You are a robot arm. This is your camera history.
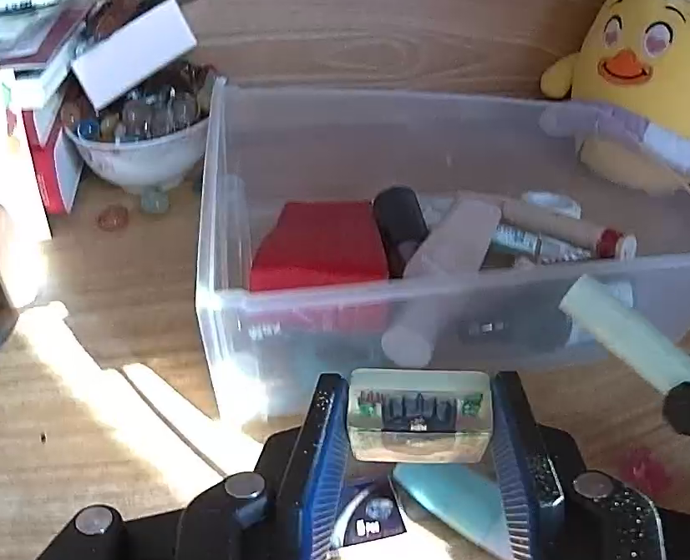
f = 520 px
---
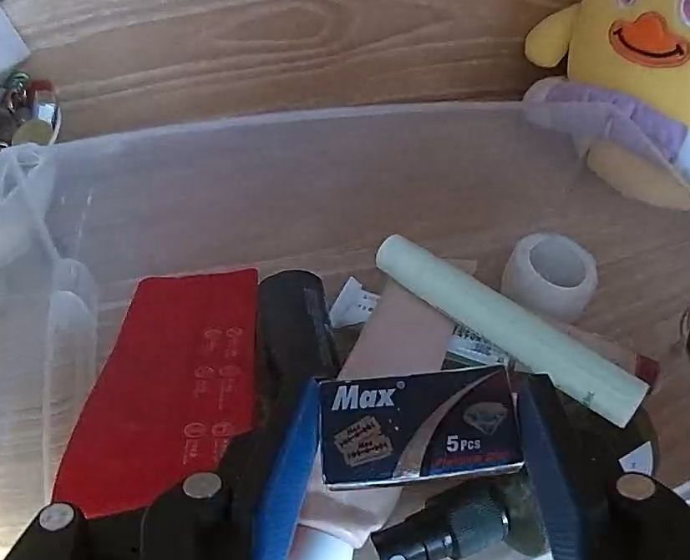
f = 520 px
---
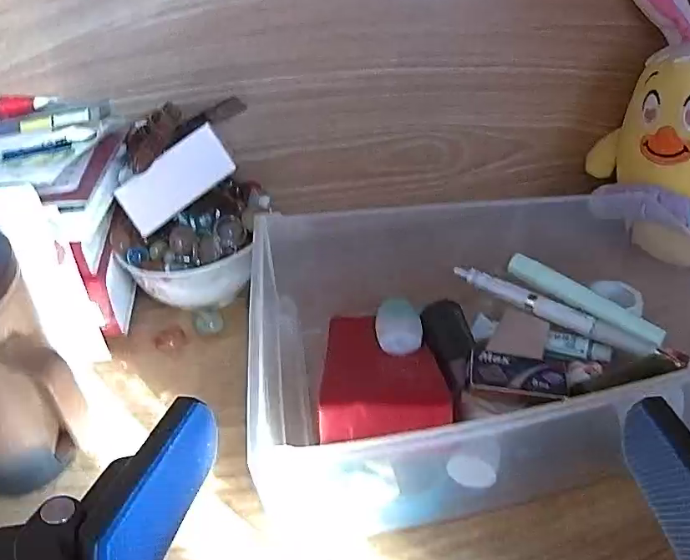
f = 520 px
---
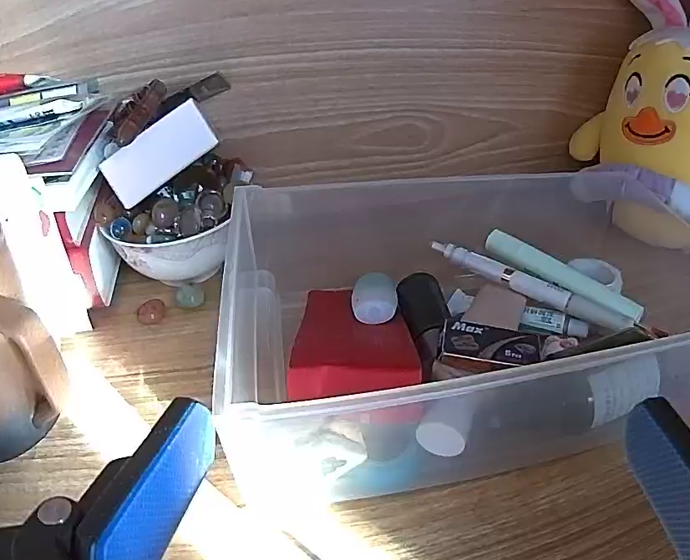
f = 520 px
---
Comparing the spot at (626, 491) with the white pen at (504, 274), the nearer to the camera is the spot at (626, 491).
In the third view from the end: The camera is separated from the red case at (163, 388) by 15.1 centimeters.
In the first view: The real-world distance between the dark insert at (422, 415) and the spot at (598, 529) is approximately 5.5 centimeters.
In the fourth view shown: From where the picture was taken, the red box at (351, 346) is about 22.5 centimeters away.
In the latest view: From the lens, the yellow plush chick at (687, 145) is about 28.7 centimeters away.
